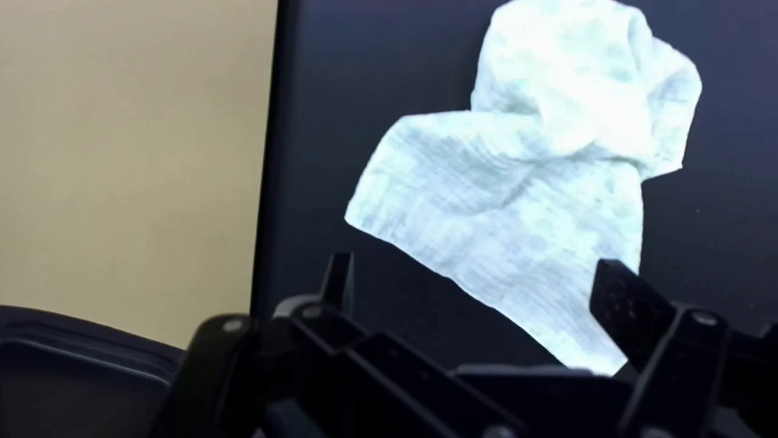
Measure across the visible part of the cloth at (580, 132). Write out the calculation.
True size: about 22.2 cm
Endpoints: (473, 296), (649, 27)
Apparent size = sqrt((649 - 473)^2 + (296 - 27)^2) = 321 px
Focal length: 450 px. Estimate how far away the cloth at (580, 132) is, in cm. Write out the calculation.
Distance from the camera = focal length * true size / apparent size = 450 * 22.2 / 321 = 31.1 cm
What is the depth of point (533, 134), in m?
0.277
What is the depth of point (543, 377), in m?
0.095
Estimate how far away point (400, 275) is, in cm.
38.6
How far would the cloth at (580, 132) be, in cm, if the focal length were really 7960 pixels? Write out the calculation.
Distance from the camera = focal length * true size / apparent size = 7960 * 22.2 / 321 = 550.5 cm
